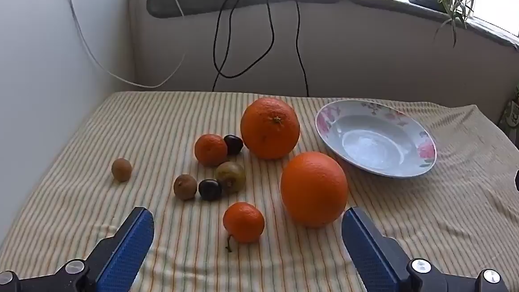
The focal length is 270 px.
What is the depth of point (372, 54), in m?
0.58
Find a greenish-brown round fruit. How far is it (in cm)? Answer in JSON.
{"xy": [229, 174], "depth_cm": 28.4}
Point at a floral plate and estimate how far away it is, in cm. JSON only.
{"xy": [381, 140], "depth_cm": 37.5}
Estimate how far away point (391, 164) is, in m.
0.33
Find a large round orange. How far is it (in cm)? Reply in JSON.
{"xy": [314, 182], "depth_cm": 23.1}
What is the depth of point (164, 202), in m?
0.27
